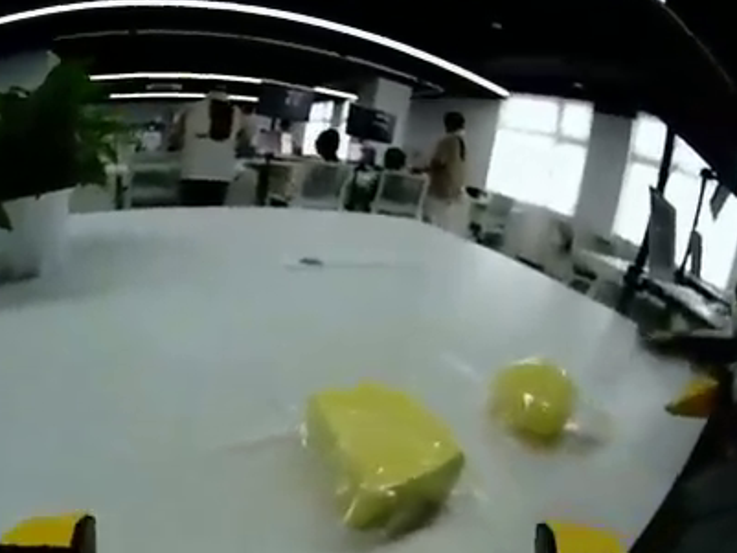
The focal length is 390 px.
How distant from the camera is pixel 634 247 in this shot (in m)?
3.772

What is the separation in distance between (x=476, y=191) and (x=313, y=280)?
4.616 metres

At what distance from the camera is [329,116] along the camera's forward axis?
20.484 ft

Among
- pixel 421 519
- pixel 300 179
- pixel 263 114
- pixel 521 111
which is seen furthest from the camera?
pixel 521 111

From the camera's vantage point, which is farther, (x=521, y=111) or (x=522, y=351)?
(x=521, y=111)

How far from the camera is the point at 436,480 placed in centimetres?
19.5

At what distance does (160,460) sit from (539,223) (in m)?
5.211

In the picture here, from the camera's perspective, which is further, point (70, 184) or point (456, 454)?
point (70, 184)

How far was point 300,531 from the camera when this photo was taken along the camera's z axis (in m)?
0.175

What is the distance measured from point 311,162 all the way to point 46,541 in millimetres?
2852

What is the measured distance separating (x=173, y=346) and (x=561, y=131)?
552.8 centimetres

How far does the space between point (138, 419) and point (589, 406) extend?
17.33 inches

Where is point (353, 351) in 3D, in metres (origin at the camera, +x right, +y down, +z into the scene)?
(-0.014, 0.076, 0.388)

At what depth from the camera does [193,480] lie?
0.624ft

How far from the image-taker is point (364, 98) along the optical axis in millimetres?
6213

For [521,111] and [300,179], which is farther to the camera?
[521,111]

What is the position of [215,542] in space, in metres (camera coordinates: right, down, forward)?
(-0.076, 0.135, 0.154)

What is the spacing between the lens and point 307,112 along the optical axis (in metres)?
3.466

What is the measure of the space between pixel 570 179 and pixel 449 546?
529.8 centimetres

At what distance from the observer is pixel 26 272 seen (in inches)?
16.41

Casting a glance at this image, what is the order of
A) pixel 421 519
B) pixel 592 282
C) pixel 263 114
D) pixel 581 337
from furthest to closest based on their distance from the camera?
pixel 263 114
pixel 592 282
pixel 581 337
pixel 421 519

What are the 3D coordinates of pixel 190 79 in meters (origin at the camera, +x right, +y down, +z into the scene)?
(-2.738, -3.376, 5.349)

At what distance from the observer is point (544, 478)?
0.250 m
